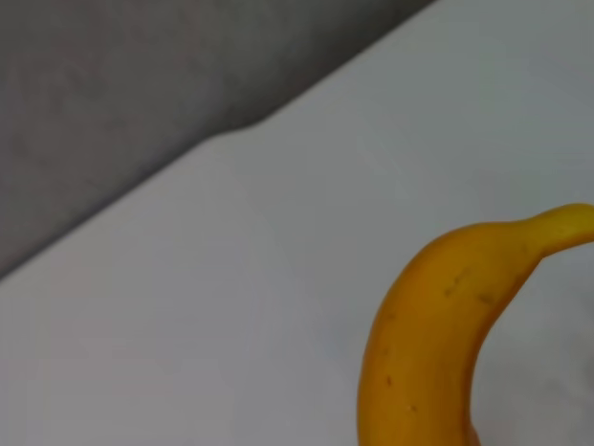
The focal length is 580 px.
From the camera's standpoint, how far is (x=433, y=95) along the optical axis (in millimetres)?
442

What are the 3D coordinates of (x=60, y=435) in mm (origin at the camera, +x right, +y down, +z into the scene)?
(-161, 146, 400)

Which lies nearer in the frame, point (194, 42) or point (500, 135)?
point (500, 135)

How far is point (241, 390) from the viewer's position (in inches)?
14.27

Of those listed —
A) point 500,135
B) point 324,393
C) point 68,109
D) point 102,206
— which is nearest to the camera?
point 324,393

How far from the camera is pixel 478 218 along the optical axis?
1.194 feet

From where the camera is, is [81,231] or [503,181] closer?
[503,181]

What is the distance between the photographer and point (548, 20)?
0.436 meters

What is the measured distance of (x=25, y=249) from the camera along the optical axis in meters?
0.504

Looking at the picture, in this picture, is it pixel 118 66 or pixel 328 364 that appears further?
pixel 118 66

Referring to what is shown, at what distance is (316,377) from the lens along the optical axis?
346mm

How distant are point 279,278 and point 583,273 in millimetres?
185

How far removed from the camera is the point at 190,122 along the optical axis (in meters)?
0.488

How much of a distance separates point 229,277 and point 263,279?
3.0cm

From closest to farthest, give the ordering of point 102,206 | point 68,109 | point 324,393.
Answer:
point 324,393 → point 68,109 → point 102,206

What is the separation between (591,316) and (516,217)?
0.074 meters

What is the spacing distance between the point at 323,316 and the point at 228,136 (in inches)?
8.19

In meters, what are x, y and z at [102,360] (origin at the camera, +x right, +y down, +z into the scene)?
(-0.141, 0.100, 0.423)

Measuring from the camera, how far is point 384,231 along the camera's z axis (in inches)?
15.27

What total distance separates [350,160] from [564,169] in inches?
5.76

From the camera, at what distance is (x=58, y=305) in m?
0.476

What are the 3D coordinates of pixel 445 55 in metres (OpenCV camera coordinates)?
(0.116, -0.131, 0.461)

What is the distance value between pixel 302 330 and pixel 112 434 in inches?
5.65
